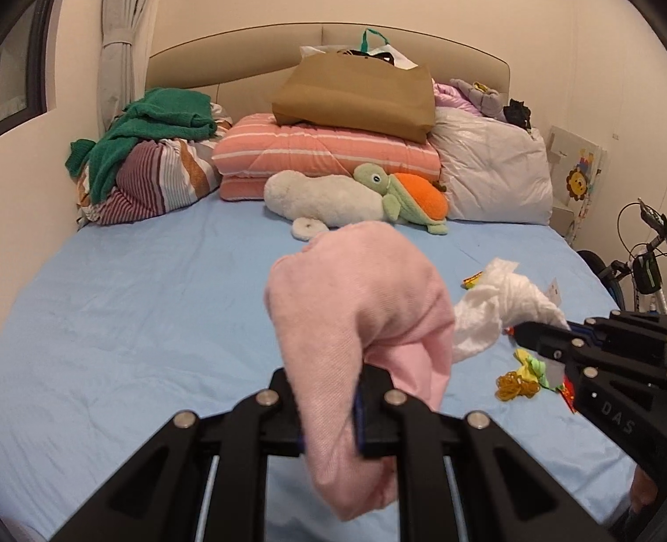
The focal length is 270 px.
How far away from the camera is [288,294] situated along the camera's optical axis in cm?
8.8

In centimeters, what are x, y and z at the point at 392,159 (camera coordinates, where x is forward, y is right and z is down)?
(63.6, 14.8, -28.2)

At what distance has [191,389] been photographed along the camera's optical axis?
292 mm

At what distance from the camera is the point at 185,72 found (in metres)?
0.830

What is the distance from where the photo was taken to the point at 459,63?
826 mm

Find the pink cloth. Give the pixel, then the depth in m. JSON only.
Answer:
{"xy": [357, 308], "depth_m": 0.083}

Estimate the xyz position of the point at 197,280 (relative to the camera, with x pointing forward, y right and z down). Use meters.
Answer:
(0.458, -0.253, 0.016)

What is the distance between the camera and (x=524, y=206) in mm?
654

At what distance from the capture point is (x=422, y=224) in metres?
0.623

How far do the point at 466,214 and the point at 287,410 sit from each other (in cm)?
72.2

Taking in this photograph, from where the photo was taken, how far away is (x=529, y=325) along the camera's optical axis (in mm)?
125

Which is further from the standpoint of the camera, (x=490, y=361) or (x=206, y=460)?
(x=490, y=361)

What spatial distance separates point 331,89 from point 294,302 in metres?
0.713

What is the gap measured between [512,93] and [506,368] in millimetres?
1406

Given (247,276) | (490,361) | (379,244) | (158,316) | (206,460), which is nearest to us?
(206,460)

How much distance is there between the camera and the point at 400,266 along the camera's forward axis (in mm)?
98

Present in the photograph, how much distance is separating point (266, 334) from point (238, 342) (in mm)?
42

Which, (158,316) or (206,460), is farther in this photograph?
(158,316)
